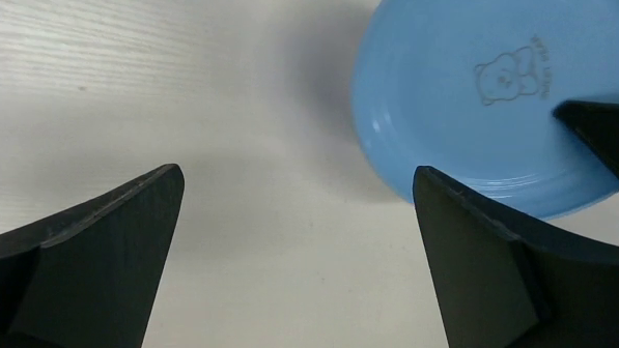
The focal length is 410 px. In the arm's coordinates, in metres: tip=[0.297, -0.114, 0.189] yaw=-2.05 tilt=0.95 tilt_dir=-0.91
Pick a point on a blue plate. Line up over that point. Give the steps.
Blue plate: pixel (521, 17)
Spot straight below the gripper: (187, 139)
Offset right in the image ≈ 0.151 m
Offset up in the image ≈ 0.077 m
Image right, in the arm's axes = (cos(yaw), sin(yaw)) = (cos(-2.05), sin(-2.05)) = (-0.461, -0.887)
Image up, in the arm's axes = (-sin(yaw), cos(yaw)) = (0.887, -0.461)
Move = offset right · image right + offset up · image up = 0.151 · (-0.461, -0.887) + 0.077 · (0.887, -0.461) = (-0.001, -0.169) m
Goal = tip + move = (0.297, -0.114) + (-0.001, -0.169) = (0.296, -0.283) m
Length of the move = √((-0.001)² + (-0.169)²) = 0.169 m
Lined up already (within 0.02 m)? 0.169 ≥ 0.02, so no
